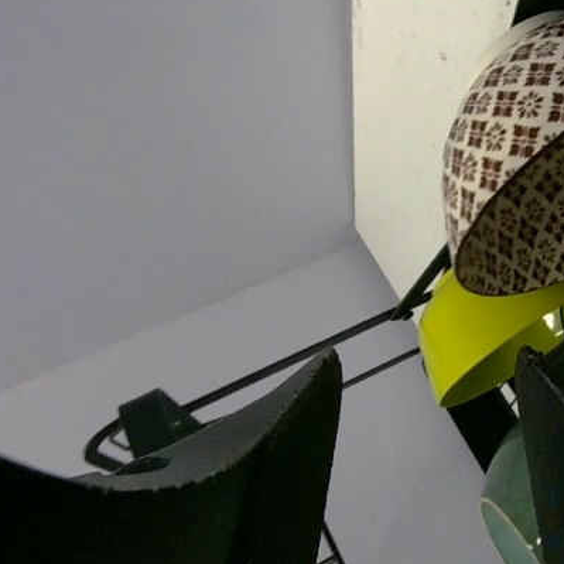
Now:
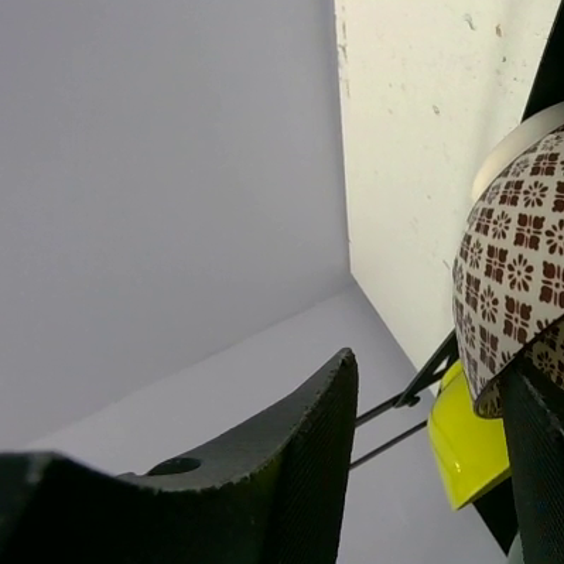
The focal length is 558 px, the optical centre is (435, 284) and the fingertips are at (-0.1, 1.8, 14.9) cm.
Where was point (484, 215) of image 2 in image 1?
[470, 99]
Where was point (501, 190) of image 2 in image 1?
[486, 77]
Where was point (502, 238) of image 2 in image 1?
[483, 112]
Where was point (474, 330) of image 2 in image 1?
[457, 193]
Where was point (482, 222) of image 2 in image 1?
[469, 105]
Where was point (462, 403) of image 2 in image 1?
[449, 302]
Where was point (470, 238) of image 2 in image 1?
[458, 120]
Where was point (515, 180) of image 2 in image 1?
[498, 67]
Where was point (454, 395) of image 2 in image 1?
[443, 296]
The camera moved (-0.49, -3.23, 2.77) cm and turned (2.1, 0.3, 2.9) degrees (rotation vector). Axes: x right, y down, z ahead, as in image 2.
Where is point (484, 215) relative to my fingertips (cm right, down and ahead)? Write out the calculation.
Match in image 1: (470, 99)
Lens distortion: small
Without the rotation = (470, 99) rotated by (-2.1, -0.3, -2.9) degrees = (458, 120)
Disparity in y = 120 - 215 = -95 px
Pixels from centre = 120 - 284 = -164 px
Depth = (focal length · move down - pixels from centre · move ahead) / disparity = (558 · (-3.23) - (-164) · 2.77) / (-95) = (-1802.34 - (-454.28)) / (-95) = -1348.06 / (-95) = 14.2 cm
Right of the camera = (x - centre x) · depth / focal length = (484 - 435) · 14.2 / 558 = 1.2 cm
Down from the camera = (y - centre y) · depth / focal length = (215 - 284) · 14.2 / 558 = -1.8 cm
From the fingertips = (right, down, depth) - fingertips = (1.2, -1.8, 14.2) - (-0.1, 1.8, 14.9) = (1.3, -3.6, -0.7) cm
Between the fingers? no
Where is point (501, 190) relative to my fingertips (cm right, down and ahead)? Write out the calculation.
Match in image 1: (486, 77)
Lens distortion: small
Without the rotation = (486, 77) rotated by (-2.1, -0.3, -2.9) degrees = (473, 98)
Disparity in y = 98 - 190 = -92 px
Pixels from centre = 98 - 284 = -186 px
Depth = (focal length · move down - pixels from centre · move ahead) / disparity = (558 · (-3.23) - (-186) · 2.77) / (-92) = (-1802.34 - (-515.22)) / (-92) = -1287.12 / (-92) = 14.0 cm
Right of the camera = (x - centre x) · depth / focal length = (501 - 435) · 14.0 / 558 = 1.7 cm
Down from the camera = (y - centre y) · depth / focal length = (190 - 284) · 14.0 / 558 = -2.4 cm
From the fingertips = (right, down, depth) - fingertips = (1.7, -2.4, 14.0) - (-0.1, 1.8, 14.9) = (1.8, -4.2, -0.9) cm
Between the fingers? no
